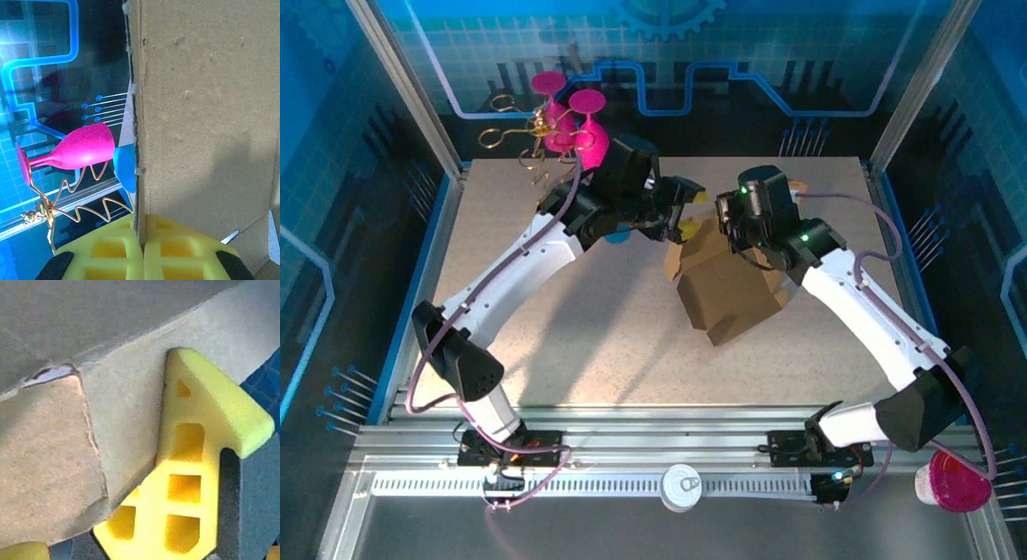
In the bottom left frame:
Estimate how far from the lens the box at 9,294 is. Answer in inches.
4.2 in
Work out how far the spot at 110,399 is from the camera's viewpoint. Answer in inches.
4.3 in
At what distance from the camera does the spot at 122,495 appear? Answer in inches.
4.5 in
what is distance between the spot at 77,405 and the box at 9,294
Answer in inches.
1.2 in
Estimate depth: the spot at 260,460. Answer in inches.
5.1 in
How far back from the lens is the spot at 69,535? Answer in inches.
4.5 in
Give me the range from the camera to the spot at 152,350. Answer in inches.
4.9 in
